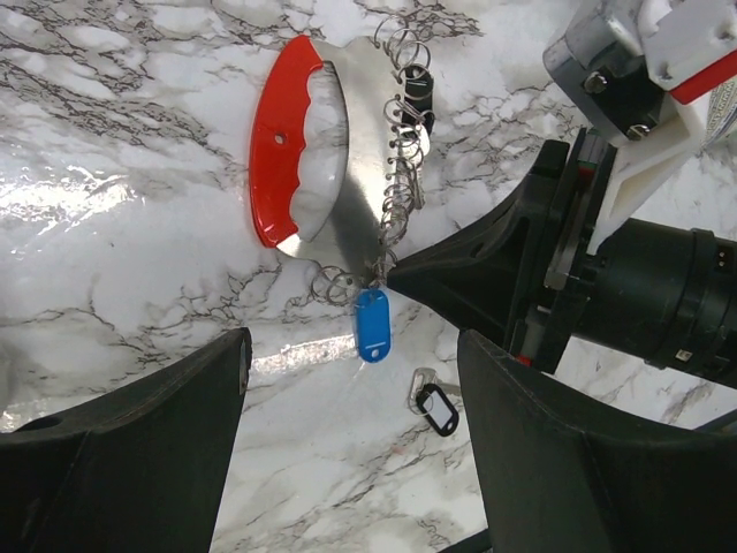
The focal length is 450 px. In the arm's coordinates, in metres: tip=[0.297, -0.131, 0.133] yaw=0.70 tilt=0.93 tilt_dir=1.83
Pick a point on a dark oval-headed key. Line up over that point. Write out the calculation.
Dark oval-headed key: pixel (438, 408)
Going straight down, the gripper lands at: (255, 305)
Gap right in the image ≈ 0.128 m
Gap up in the image ≈ -0.081 m
Image right, in the arm's axes = (cos(yaw), sin(yaw)) = (cos(0.70), sin(0.70)) = (0.765, 0.644)
Image up, in the arm's axes = (-sin(yaw), cos(yaw)) = (-0.644, 0.765)
Move = gap right * image right + gap up * image up = 0.128 * (0.765, 0.644) + (-0.081) * (-0.644, 0.765) = (0.150, 0.020) m
Target = tip + move = (0.297, -0.131) + (0.150, 0.020) = (0.447, -0.111) m
Length of the move = sqrt(0.150^2 + 0.020^2) = 0.151 m
Lined up already (within 0.02 m)? 0.151 >= 0.02, so no
